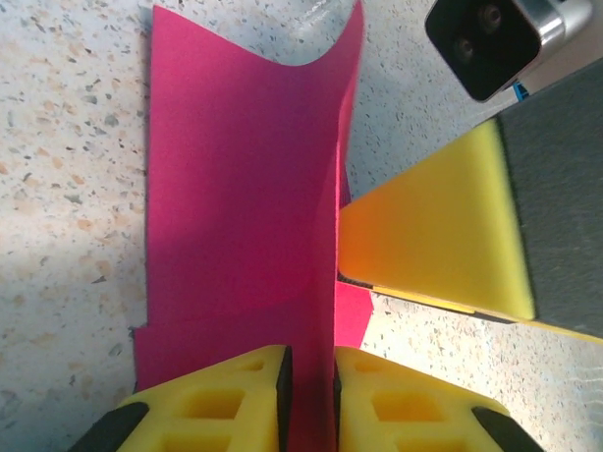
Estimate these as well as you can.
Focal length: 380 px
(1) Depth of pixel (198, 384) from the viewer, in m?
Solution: around 0.071 m
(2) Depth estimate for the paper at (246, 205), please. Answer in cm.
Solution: around 12.8 cm
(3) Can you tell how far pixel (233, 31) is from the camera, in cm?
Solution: around 15.1 cm
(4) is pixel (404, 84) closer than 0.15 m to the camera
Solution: no
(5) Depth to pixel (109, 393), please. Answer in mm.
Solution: around 86 mm
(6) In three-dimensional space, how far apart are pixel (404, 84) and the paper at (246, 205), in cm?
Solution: around 17.9 cm
